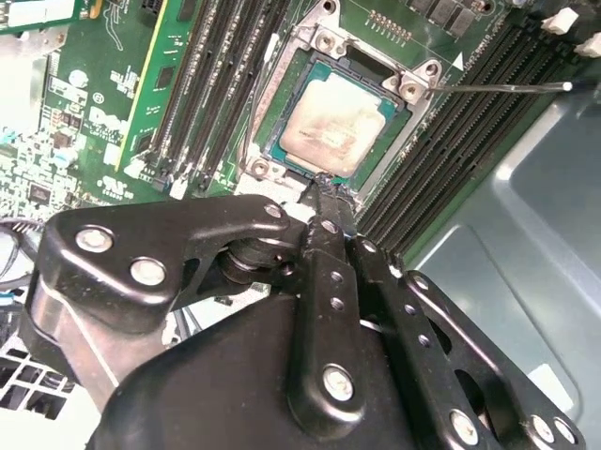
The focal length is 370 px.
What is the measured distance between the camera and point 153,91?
160 mm

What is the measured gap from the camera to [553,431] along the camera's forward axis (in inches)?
3.17

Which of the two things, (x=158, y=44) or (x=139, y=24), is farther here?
(x=139, y=24)

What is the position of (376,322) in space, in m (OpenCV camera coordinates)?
(0.020, 0.025, 0.095)

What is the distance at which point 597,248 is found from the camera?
0.460 feet

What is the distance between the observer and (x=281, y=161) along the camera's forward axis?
198mm

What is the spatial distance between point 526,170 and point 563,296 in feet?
0.244

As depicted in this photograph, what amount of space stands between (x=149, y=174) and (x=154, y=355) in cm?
16.3

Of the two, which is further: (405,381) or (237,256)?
(237,256)

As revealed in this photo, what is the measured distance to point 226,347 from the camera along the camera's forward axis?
65 mm

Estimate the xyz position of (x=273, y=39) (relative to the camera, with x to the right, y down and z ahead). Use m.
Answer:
(-0.011, -0.083, 0.168)

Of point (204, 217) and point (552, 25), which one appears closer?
point (204, 217)

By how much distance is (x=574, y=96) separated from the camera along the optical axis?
6.98 inches

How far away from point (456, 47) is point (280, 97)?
0.085 meters

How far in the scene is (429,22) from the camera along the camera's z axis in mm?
164

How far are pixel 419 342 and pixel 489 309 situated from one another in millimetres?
109

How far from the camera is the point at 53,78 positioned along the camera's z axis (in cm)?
17.9

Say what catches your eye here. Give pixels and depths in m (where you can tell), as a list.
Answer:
- thin wire lever (499,88)
- cpu (332,123): 0.183 m
